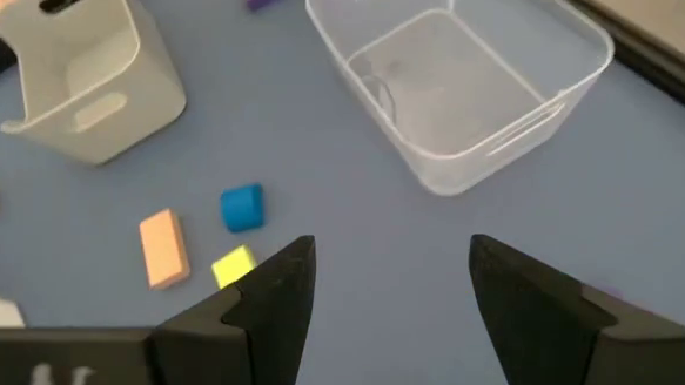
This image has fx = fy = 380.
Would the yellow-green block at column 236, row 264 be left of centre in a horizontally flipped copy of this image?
No.
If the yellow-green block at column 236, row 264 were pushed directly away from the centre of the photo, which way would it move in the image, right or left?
Left.
